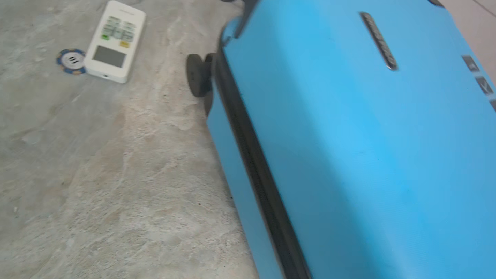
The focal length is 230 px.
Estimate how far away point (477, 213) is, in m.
0.155
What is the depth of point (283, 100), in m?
0.173
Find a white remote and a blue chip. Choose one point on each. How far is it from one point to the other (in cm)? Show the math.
White remote: pixel (114, 42), depth ≈ 33.9 cm
Blue chip: pixel (70, 61), depth ≈ 32.0 cm
Difference in the image plane ≈ 6.1 cm
Depth difference = 33.9 − 32.0 = 1.9 cm
Straight-line distance = √(difference in the image plane² + depth difference²) = √(6.1² + 1.9²) = 6.4 cm
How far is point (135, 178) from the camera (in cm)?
29.5
